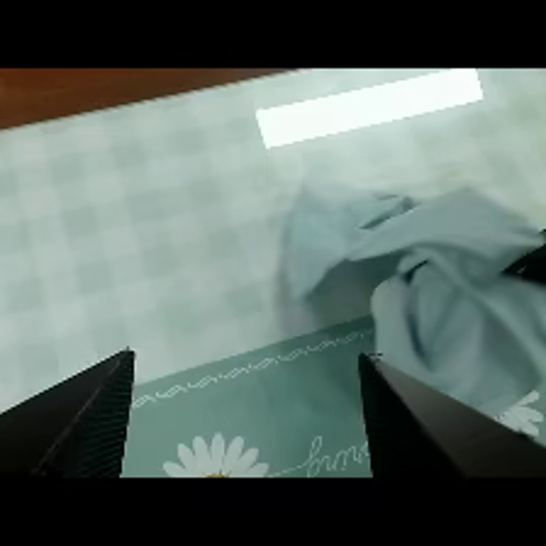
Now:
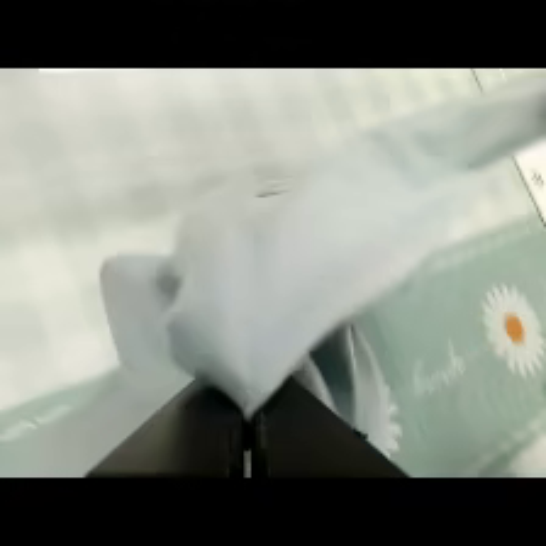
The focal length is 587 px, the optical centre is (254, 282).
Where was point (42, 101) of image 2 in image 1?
[202, 155]
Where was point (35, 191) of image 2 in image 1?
[196, 221]
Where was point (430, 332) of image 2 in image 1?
out of view
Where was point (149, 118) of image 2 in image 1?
[285, 155]
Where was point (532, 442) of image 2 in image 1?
out of view
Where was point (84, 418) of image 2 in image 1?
[229, 389]
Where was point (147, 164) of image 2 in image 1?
[283, 192]
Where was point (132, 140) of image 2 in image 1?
[271, 174]
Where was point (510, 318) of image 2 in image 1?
out of view
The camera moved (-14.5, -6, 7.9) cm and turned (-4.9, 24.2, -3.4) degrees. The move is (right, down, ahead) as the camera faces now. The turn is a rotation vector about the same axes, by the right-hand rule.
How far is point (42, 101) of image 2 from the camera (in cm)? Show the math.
Same point in image 1: (202, 155)
Lens distortion: small
With the camera's turn undone = (202, 155) rotated by (4.9, -24.2, 3.4) degrees = (-69, 67)
Parallax in x = -69 - 42 = -111 px
Pixels from centre = -69 - 254 = -323 px
Depth = (focal length * move right - pixels from centre * move ahead) / parallax = (587 * (-14.5) - (-323) * 7.9) / (-111) = (-8511.5 - (-2551.7)) / (-111) = -5959.8 / (-111) = 53.7 cm
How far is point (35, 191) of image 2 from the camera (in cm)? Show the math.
Same point in image 1: (196, 221)
Lens distortion: small
With the camera's turn undone = (196, 221) rotated by (4.9, -24.2, 3.4) degrees = (-79, 144)
Parallax in x = -79 - 35 = -114 px
Pixels from centre = -79 - 254 = -333 px
Depth = (focal length * move right - pixels from centre * move ahead) / parallax = (587 * (-14.5) - (-333) * 7.9) / (-114) = (-8511.5 - (-2630.7)) / (-114) = -5880.8 / (-114) = 51.6 cm
